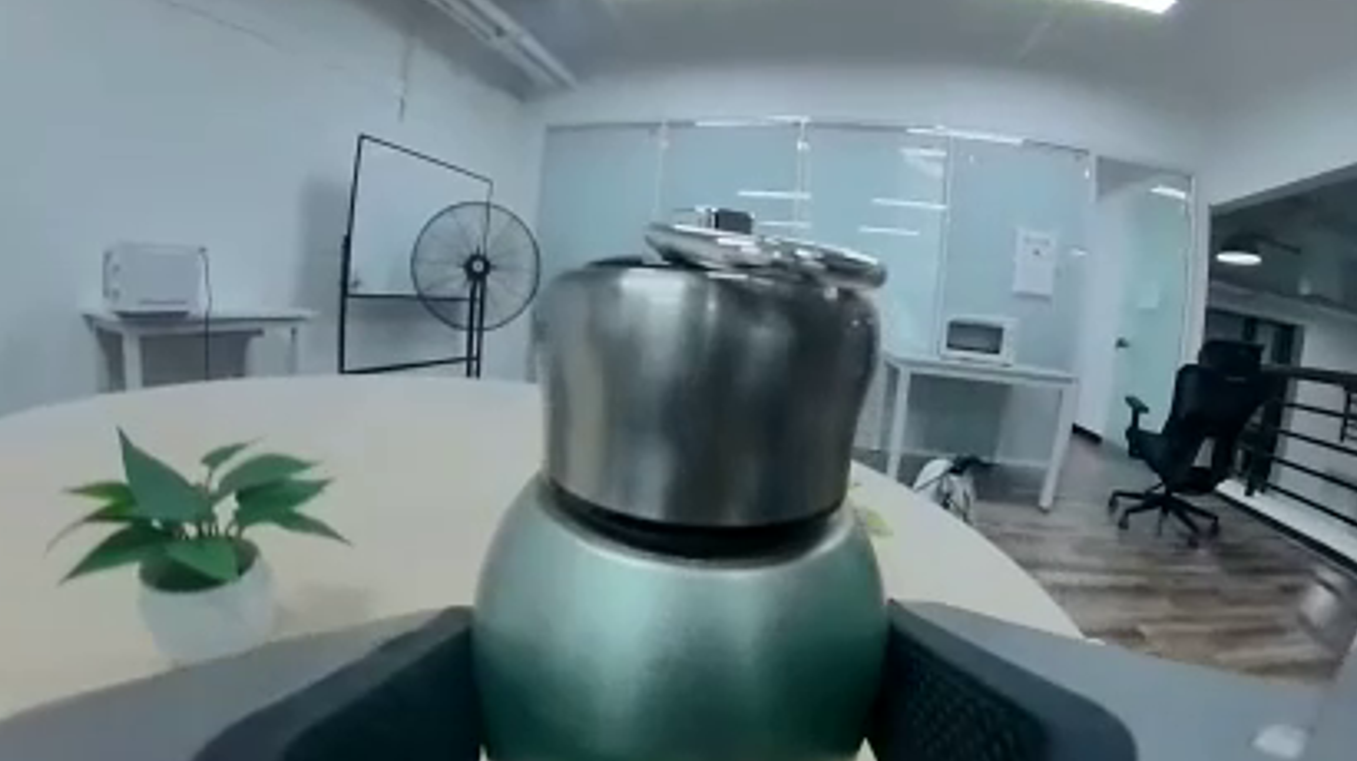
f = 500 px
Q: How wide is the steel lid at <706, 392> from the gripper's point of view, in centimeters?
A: Approximately 6.3 cm
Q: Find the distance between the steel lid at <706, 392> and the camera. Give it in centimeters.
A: Approximately 8.8 cm
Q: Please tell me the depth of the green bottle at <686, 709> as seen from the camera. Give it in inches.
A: Approximately 3.4 in
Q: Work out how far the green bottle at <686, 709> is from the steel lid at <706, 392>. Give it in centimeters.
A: Approximately 6.2 cm
